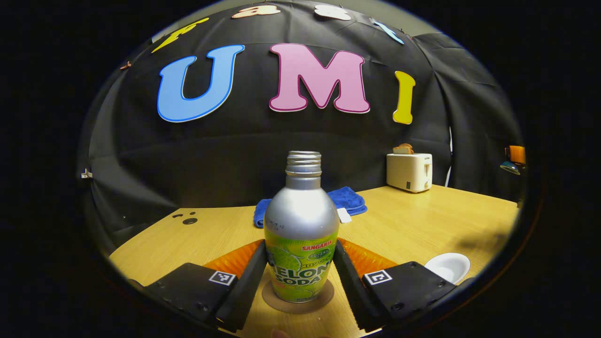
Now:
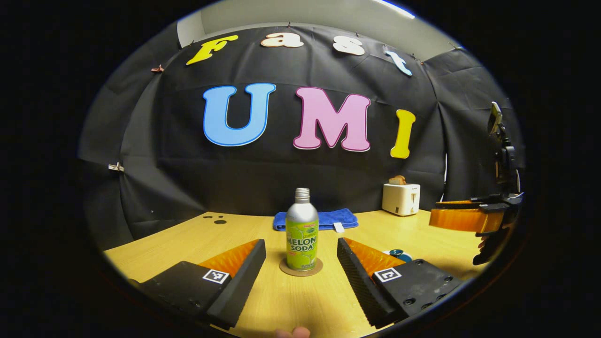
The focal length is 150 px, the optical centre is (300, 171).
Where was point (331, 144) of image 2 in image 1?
[321, 104]
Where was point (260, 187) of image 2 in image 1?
[233, 169]
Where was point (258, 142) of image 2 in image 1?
[223, 111]
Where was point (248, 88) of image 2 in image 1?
[210, 53]
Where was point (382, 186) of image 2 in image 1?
[386, 157]
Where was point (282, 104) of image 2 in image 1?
[253, 64]
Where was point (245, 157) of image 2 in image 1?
[209, 132]
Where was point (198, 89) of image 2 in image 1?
[156, 69]
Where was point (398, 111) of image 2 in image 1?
[397, 73]
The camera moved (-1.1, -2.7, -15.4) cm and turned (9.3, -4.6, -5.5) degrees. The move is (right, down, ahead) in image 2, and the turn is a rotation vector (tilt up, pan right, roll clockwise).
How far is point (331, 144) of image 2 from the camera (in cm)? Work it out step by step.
Same point in image 1: (321, 104)
Lens distortion: too large to triangulate
Depth by eye: about 59.6 cm
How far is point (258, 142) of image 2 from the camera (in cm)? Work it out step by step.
Same point in image 1: (223, 111)
Lens distortion: too large to triangulate
Depth by eye: about 55.9 cm
